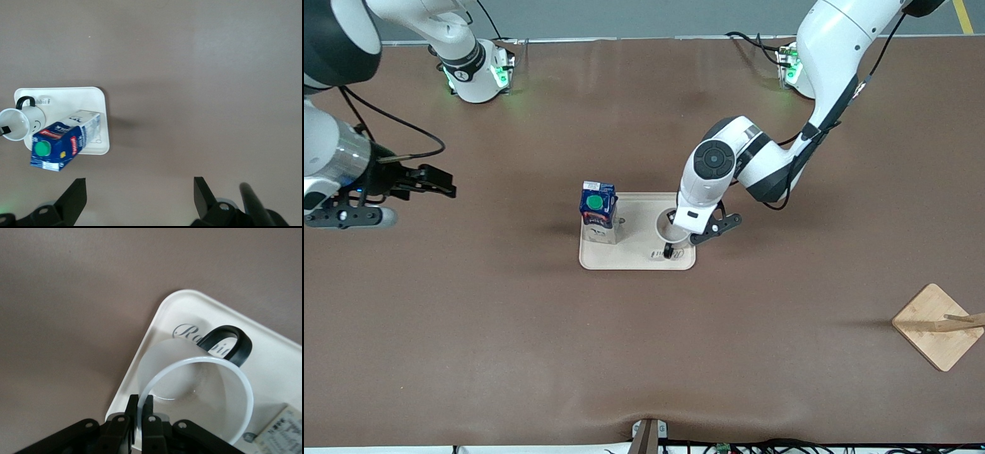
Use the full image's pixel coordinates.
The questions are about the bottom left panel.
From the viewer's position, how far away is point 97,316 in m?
0.22

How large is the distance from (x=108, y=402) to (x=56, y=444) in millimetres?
160

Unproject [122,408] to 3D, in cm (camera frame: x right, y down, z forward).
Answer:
(-4.0, 8.9, 24.5)

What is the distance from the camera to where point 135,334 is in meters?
0.23

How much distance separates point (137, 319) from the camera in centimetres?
22.3

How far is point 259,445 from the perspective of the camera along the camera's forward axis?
0.25m

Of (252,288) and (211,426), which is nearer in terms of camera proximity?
(211,426)

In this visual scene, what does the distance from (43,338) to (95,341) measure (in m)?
0.07

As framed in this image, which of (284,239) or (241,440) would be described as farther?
(241,440)

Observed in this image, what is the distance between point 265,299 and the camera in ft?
0.71

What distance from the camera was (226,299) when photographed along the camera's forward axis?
21.6 cm

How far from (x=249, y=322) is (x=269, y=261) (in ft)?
0.23

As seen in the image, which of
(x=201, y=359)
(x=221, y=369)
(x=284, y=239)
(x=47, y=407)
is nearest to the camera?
(x=201, y=359)

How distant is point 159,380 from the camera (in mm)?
226

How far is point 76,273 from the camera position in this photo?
21.1cm

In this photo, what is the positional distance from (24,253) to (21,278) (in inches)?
1.12

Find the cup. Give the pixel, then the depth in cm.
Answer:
[189, 379], 22.5 cm

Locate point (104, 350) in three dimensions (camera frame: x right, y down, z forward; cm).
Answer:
(-6.0, 0.9, 23.2)
